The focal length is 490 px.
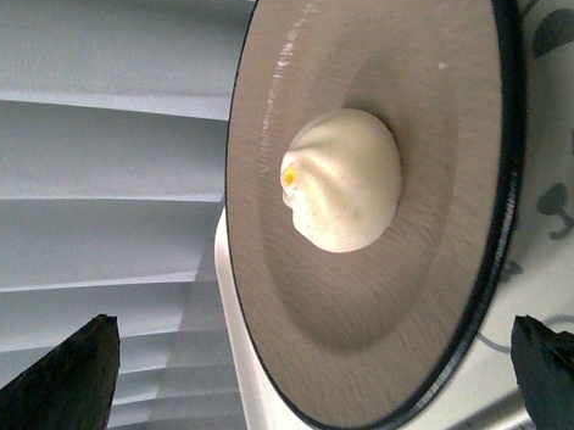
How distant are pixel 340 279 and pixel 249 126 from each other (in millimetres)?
113

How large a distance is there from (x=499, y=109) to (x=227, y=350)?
42.3 cm

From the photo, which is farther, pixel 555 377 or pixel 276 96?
pixel 276 96

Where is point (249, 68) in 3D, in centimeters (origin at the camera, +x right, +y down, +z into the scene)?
(-2.1, -8.2, 27.3)

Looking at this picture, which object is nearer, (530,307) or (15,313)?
(530,307)

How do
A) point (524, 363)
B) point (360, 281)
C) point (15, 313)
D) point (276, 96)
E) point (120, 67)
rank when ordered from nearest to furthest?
point (524, 363), point (360, 281), point (276, 96), point (120, 67), point (15, 313)

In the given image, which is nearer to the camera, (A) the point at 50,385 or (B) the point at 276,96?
(A) the point at 50,385

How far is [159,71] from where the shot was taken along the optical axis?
373 mm

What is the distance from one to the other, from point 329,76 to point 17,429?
0.198 meters

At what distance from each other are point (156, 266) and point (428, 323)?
0.489 metres

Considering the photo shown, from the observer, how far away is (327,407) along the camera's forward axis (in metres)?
0.190

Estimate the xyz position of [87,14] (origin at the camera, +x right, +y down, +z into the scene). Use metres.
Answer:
(-0.144, -0.145, 0.343)

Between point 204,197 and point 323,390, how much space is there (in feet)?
1.107

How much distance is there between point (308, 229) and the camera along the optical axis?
0.614 feet

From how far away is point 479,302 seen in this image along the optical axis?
0.382ft

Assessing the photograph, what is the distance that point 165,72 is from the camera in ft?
1.228

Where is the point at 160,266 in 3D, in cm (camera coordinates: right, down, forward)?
(-15.6, 6.3, 58.9)

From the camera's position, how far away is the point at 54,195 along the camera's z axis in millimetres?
435

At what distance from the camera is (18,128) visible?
1.317ft

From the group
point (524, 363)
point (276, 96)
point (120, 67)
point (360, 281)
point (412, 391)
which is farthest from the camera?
point (120, 67)

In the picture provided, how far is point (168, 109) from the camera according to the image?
1.301ft

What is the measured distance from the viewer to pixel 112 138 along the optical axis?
43.9cm

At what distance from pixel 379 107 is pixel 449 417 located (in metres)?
0.124
